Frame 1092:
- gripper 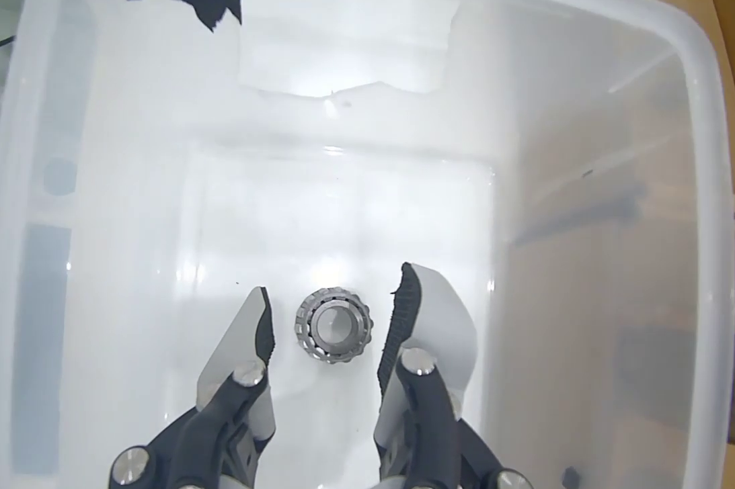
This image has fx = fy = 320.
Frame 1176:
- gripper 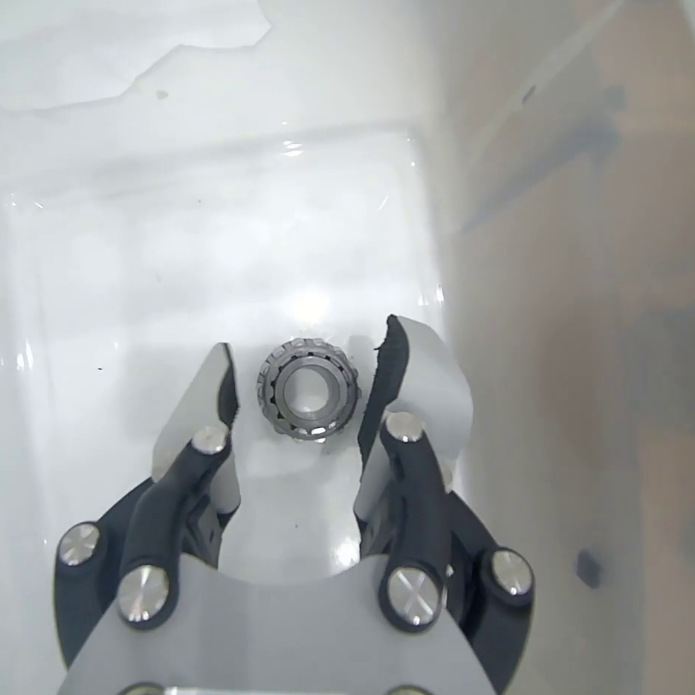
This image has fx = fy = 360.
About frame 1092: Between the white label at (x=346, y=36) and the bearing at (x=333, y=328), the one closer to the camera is the white label.
